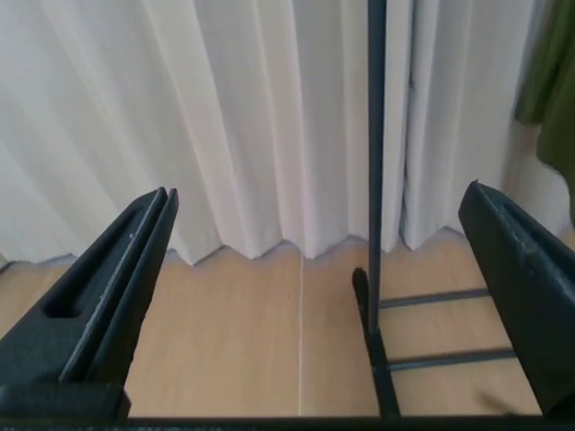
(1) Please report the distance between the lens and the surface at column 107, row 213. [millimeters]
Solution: It's roughly 1063 mm from the lens.
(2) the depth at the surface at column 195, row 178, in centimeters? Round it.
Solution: It's roughly 100 cm from the lens.
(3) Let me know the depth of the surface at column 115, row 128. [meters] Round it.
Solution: It's roughly 0.86 m from the lens.
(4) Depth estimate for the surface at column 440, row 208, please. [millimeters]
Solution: I'd say 1014 mm.
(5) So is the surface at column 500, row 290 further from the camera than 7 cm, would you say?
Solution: yes
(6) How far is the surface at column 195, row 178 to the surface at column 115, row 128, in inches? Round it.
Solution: Close to 9 in.
